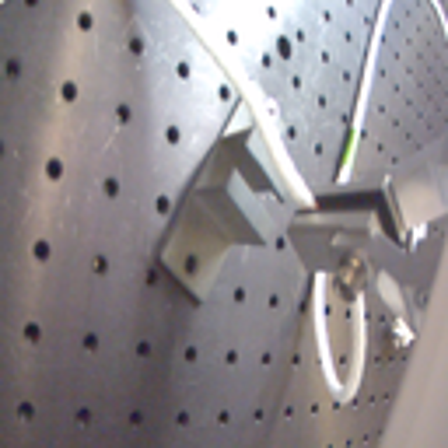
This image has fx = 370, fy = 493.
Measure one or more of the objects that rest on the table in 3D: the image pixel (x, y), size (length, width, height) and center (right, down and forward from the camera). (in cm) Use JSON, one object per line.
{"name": "gray metal bracket", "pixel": [222, 208], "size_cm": [7.0, 2.9, 2.8], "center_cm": [0.4, -0.8, 16.4]}

